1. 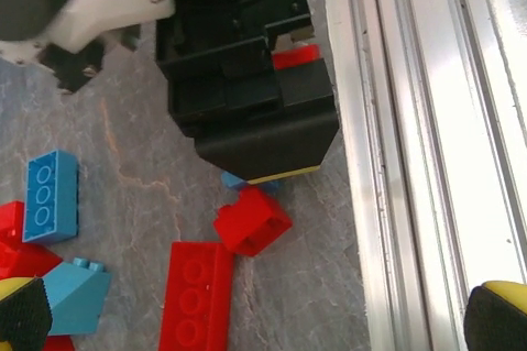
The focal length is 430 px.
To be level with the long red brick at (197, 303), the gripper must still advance 10.3 centimeters.
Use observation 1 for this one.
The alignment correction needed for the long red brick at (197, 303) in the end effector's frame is 3.3 centimeters to the left and 11.1 centimeters down.
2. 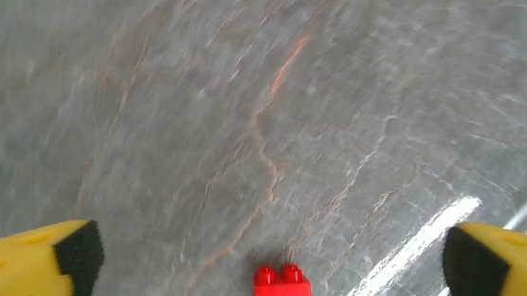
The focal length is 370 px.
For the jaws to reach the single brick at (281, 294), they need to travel 0.5 centimeters to the right, 11.3 centimeters down and 6.8 centimeters forward.
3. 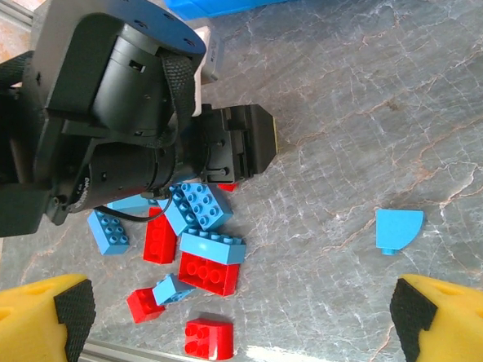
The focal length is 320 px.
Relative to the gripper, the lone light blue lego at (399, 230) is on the right.
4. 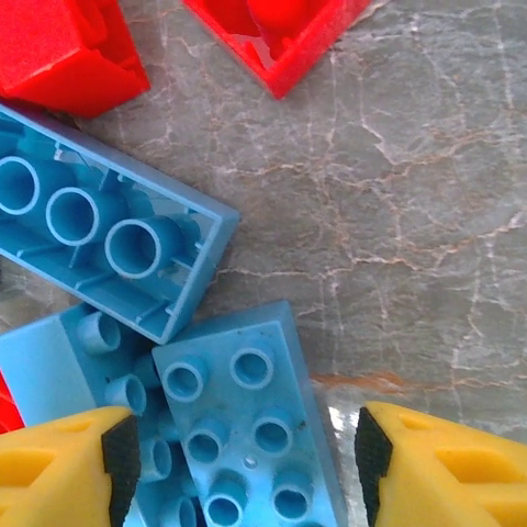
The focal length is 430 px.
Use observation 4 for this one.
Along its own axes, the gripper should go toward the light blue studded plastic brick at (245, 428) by 0.0 centimeters to the left and 0.6 centimeters down.
